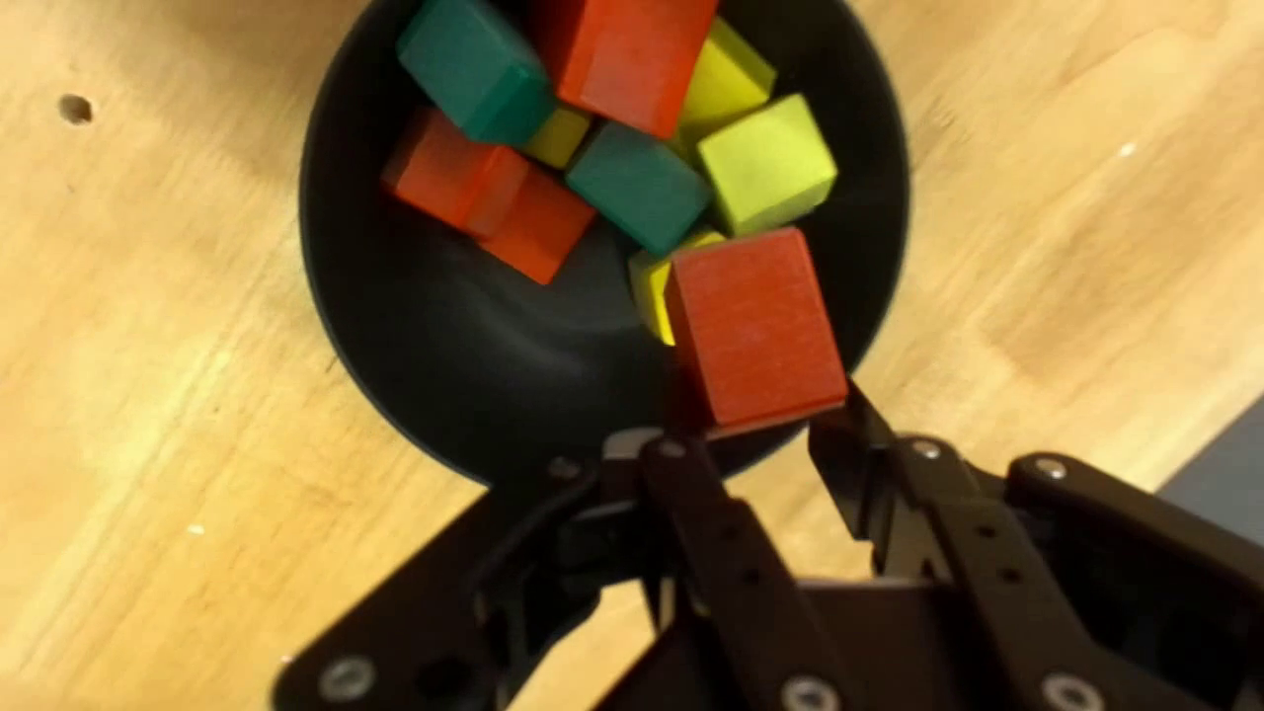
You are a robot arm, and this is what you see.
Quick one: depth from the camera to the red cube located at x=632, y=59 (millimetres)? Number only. 199
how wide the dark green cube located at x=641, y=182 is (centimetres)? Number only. 2.8
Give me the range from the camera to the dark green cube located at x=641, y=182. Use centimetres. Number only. 22.1
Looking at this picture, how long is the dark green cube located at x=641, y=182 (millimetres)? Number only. 40
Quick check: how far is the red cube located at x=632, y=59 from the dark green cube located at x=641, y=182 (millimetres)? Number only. 36
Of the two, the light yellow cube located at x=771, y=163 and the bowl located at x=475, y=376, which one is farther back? bowl
